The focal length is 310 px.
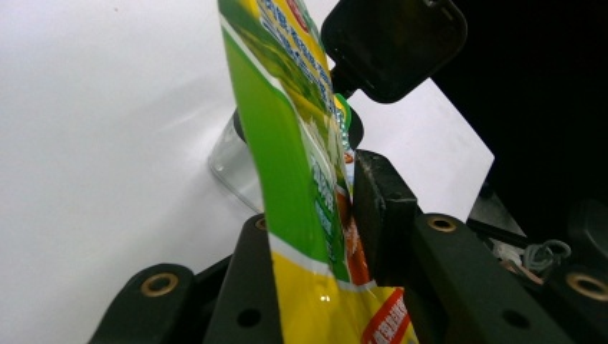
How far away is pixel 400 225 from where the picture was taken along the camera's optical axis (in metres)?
0.08

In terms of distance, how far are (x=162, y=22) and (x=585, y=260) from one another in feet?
1.57

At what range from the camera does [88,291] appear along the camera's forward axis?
7.01 inches

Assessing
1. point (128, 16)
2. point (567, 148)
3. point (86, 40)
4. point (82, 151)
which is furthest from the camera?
point (567, 148)

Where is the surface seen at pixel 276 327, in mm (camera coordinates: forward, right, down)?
(50, -5, 25)

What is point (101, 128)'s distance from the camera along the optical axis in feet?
0.69

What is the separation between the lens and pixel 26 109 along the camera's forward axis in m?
0.19

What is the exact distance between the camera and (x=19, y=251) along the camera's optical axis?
17.0 centimetres

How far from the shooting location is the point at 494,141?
113.0 cm

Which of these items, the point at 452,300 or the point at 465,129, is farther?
the point at 465,129

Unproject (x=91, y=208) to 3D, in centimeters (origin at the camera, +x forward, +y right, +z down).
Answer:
(19.3, -13.3, 2.3)

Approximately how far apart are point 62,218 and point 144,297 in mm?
171

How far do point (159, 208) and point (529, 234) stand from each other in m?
1.55

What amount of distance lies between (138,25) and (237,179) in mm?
152

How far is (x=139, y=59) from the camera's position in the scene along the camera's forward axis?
9.56 inches

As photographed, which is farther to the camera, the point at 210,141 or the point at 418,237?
the point at 210,141

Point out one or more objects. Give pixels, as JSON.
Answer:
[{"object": "clear container", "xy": [233, 156]}]

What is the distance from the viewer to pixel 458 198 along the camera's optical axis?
14.74 inches
